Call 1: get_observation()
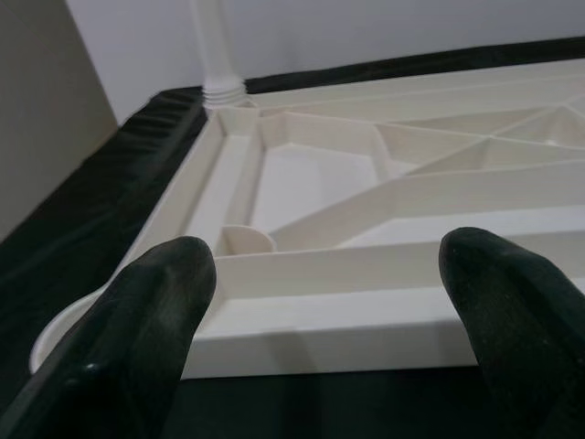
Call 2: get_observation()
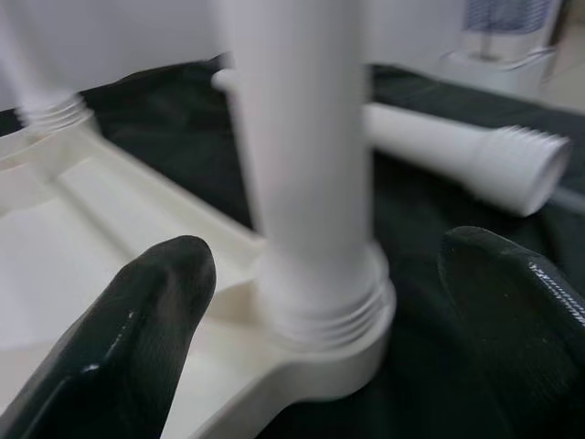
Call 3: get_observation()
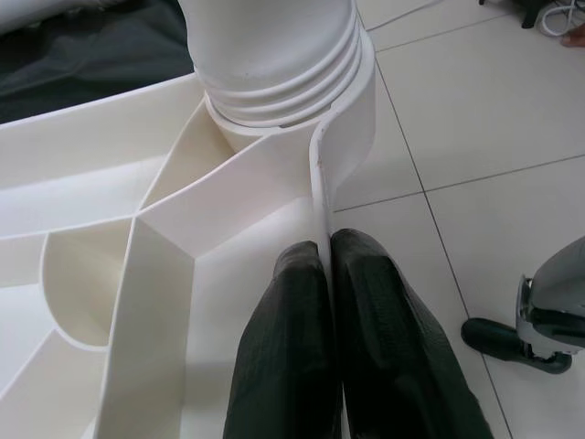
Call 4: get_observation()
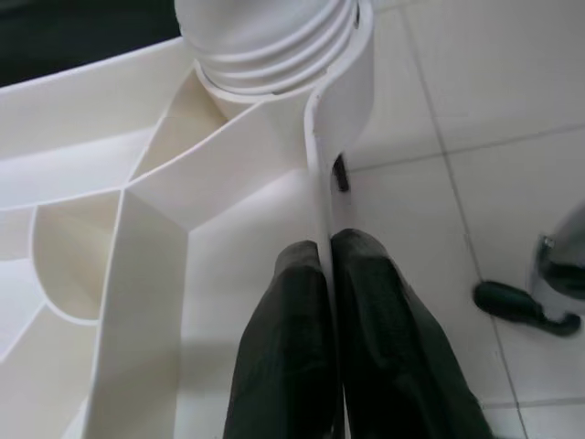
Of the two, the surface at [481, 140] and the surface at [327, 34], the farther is the surface at [481, 140].
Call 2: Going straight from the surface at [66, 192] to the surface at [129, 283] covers 27 centimeters.
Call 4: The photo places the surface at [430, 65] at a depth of 94 centimeters.
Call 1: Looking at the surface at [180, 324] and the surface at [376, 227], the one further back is the surface at [376, 227].
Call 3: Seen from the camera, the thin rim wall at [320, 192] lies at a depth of 9 centimeters.
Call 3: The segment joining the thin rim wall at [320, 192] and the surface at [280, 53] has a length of 4 centimeters.
